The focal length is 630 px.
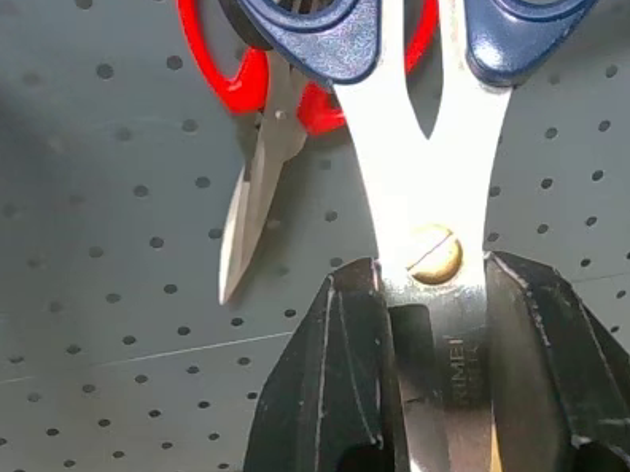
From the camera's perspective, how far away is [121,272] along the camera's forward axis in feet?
0.902

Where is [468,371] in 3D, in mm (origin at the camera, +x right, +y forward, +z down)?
(25, 99, 22)

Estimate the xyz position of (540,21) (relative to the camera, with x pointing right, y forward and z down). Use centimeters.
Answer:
(3.5, 9.3, -3.3)

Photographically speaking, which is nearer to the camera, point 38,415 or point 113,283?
point 113,283

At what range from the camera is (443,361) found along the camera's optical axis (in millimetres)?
99

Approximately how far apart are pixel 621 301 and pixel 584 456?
283 millimetres

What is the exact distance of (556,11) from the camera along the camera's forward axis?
0.092 metres

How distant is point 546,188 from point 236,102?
141 millimetres

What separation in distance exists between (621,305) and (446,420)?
0.834ft

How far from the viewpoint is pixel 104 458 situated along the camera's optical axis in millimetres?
336

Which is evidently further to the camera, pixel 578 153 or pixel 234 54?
pixel 578 153

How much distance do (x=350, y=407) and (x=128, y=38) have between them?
19.2cm

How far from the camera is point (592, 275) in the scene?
11.87 inches

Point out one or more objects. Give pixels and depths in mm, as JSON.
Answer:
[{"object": "red scissors", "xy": [234, 85], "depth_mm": 226}, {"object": "dark blue-handled scissors", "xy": [465, 166], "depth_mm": 95}]

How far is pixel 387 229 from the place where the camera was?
0.313ft

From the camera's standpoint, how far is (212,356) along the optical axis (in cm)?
30.5

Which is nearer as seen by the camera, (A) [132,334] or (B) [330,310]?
(B) [330,310]

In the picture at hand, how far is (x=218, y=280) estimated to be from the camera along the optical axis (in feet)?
0.922
